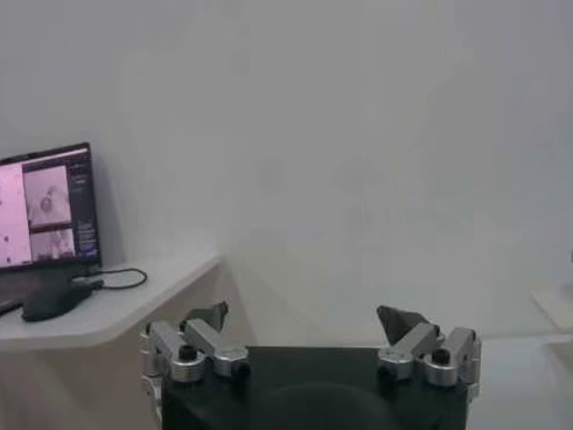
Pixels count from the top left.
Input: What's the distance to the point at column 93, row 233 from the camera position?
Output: 76.2 cm.
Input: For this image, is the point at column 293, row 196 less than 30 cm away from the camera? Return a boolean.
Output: False
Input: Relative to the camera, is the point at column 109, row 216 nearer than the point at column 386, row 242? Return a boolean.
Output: False
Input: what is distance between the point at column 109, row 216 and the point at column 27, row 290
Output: 22.2 cm.
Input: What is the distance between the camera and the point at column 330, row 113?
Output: 67.2 cm.
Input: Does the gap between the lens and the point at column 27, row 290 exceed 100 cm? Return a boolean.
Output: False
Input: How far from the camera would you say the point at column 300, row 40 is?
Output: 67.0 cm.
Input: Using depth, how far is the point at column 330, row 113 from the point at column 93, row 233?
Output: 51.5 cm.
